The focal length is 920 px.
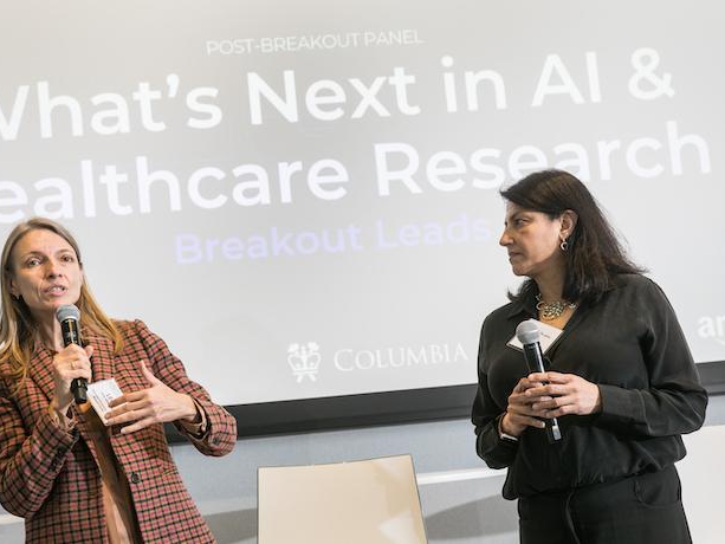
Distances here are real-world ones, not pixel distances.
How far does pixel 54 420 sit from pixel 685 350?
1.44 meters

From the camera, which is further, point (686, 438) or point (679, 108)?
point (679, 108)

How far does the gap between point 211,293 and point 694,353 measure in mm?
2059

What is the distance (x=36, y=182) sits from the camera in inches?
150

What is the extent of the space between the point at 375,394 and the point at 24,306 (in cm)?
185

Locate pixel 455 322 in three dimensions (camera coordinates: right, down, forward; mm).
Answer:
(394, 212, 3881)

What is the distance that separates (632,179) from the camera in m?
3.99

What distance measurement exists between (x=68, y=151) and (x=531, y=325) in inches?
96.5

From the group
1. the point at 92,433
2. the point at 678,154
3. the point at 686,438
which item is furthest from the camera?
the point at 678,154

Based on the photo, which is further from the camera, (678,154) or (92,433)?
(678,154)

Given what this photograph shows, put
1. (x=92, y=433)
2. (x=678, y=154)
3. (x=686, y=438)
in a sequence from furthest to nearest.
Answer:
(x=678, y=154) → (x=686, y=438) → (x=92, y=433)

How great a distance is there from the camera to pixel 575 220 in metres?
2.31

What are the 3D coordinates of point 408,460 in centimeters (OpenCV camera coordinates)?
(17, 71, 346)

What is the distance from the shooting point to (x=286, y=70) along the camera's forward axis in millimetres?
3959

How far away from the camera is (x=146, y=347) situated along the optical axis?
230 cm

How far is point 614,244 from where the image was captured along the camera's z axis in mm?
2295

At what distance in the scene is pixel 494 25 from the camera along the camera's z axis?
159 inches

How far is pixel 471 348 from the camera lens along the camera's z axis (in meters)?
3.88

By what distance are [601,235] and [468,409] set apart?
5.66 feet

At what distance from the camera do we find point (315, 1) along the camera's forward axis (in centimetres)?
403

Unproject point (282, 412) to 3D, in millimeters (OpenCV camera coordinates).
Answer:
(-331, 577, 3783)

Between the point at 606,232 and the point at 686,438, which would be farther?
the point at 686,438

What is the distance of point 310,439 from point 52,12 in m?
2.12
